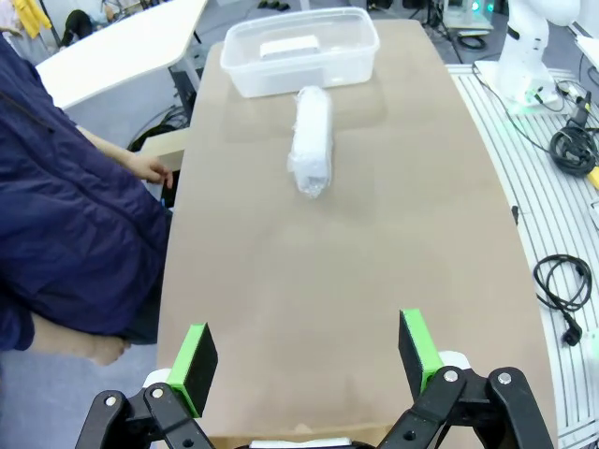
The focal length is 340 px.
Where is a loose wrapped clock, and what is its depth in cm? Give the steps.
Location: (311, 139)
Edge pixels: (292, 141), (332, 142)
Span in the image = √((332 - 292)² + (142 - 141)²) = 40 px
True span ≈ 6.7 cm
Depth = focal length × true span / span in the image = 340 × 6.7 / 40 = 57.0 cm
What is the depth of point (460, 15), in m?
2.07
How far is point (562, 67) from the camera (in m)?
1.83
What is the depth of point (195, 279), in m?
0.53
